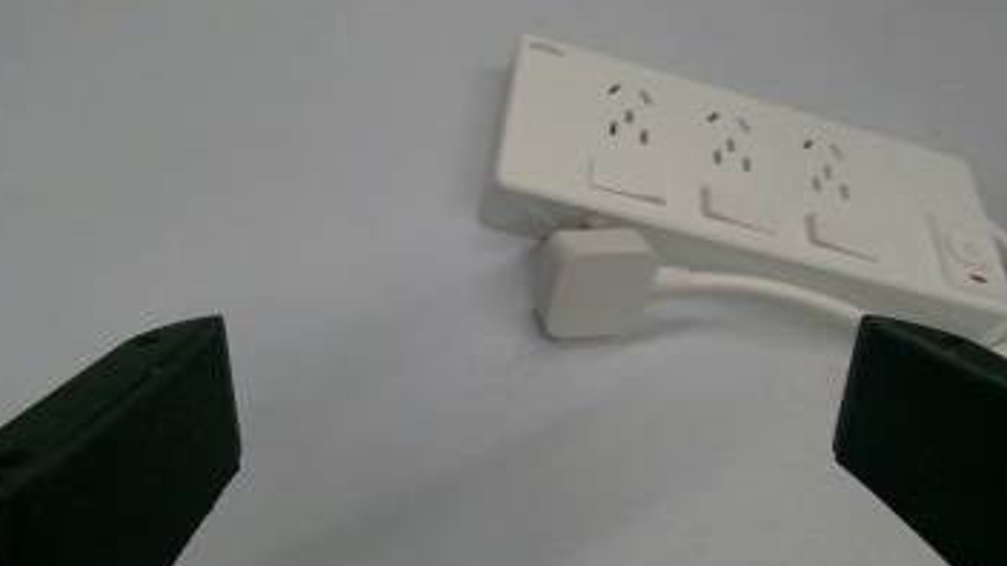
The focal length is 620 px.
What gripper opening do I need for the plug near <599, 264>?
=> Something like 3.8 centimeters.
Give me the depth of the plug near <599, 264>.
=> 19.7 centimeters.
